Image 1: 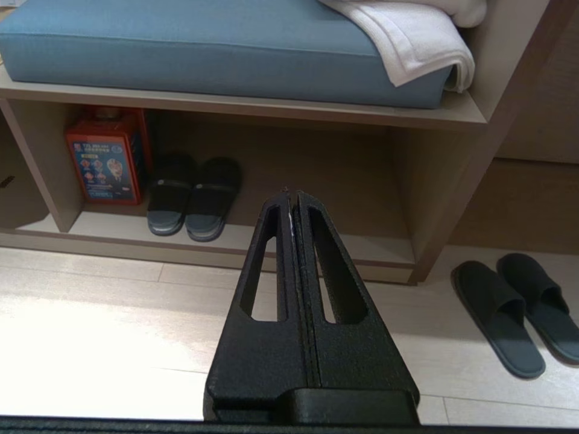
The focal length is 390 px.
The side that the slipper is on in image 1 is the right.
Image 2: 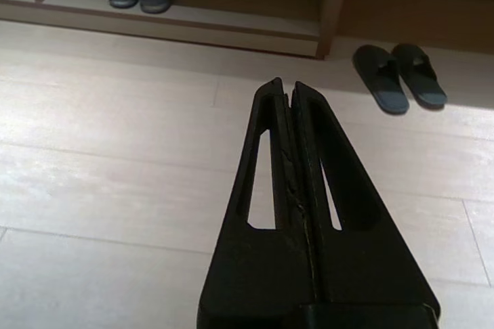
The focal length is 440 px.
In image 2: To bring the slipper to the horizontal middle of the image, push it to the left.
